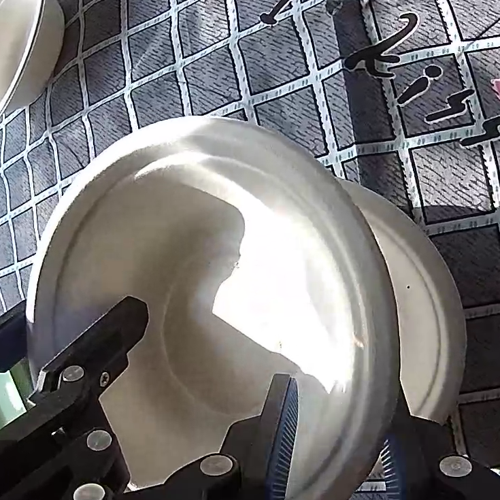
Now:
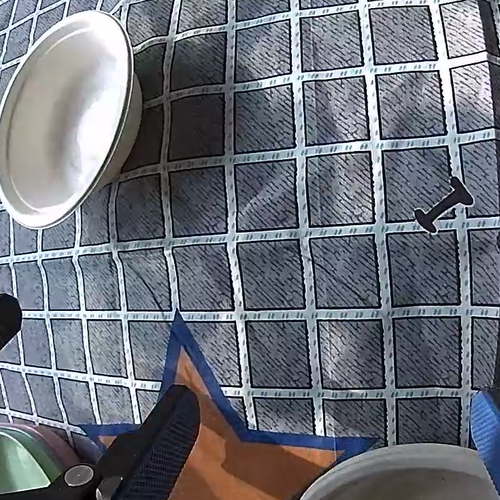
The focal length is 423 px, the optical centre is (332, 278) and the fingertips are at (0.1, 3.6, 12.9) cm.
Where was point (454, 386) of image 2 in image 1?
[322, 153]
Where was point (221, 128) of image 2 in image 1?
[118, 16]
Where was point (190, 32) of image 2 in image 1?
out of view
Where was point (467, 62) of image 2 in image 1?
out of view
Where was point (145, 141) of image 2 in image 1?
[68, 48]
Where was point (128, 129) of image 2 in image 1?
[47, 33]
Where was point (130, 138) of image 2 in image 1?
[54, 46]
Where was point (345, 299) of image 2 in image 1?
[213, 102]
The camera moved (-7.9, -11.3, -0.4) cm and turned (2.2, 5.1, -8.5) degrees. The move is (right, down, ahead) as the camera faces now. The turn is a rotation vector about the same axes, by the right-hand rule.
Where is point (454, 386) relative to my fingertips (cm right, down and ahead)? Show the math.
In image 1: (322, 153)
Lens distortion: small
Corrected for the turn = (322, 153) rotated by (-2.2, -5.1, 8.5) degrees = (302, 167)
Shift in y = 167 − 386 = -219 px
Pixels from centre = 167 − 278 = -111 px
Depth = (focal length × move down − pixels from centre × move ahead) ÷ shift = (423 × (-11.3) − (-111) × (-0.4)) ÷ (-219) = (-4779.9 − 44.4) ÷ (-219) = -4824.3 ÷ (-219) = 22.0 cm
Right of the camera ≈ 6.7 cm
Down from the camera ≈ 5.9 cm
Offset = (right, down, depth) − fingertips = (6.7, 5.9, 22.0) − (0.1, 3.6, 12.9) = (6.6, 2.3, 9.1) cm
Between the fingers? no
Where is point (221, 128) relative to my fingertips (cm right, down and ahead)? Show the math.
In image 1: (118, 16)
Lens distortion: too large to triangulate
Depth by eye ≈ 22.5 cm
Right of the camera ≈ -6.4 cm
Down from the camera ≈ -8.6 cm
Offset = (right, down, depth) − fingertips = (-6.4, -8.6, 22.5) − (0.1, 3.6, 12.9) = (-6.5, -12.2, 9.6) cm
Between the fingers? no
